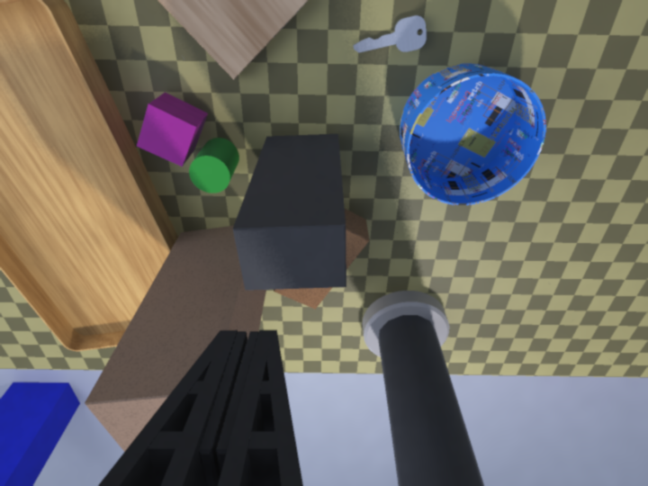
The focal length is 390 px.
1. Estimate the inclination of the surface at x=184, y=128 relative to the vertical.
89°
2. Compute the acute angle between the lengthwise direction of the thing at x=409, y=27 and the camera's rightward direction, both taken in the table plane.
12°
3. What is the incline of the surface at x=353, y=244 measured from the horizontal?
0°
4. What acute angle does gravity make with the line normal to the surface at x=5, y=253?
90°
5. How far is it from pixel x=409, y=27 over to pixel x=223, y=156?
16 centimeters
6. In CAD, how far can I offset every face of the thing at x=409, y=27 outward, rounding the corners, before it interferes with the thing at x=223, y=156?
12 centimeters
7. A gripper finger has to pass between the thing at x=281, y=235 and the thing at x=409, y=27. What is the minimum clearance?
6 centimeters
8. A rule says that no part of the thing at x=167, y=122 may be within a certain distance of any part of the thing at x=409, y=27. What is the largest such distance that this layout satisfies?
12 centimeters
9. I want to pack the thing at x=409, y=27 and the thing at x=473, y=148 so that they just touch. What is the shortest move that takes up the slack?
2 centimeters
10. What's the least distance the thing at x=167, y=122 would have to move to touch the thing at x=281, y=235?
5 centimeters
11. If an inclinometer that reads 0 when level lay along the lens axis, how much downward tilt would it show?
56°
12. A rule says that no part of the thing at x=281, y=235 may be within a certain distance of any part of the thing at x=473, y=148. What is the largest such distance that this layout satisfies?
5 centimeters
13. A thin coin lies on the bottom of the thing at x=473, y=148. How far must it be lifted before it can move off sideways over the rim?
4 centimeters
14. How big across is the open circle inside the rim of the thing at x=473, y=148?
9 centimeters
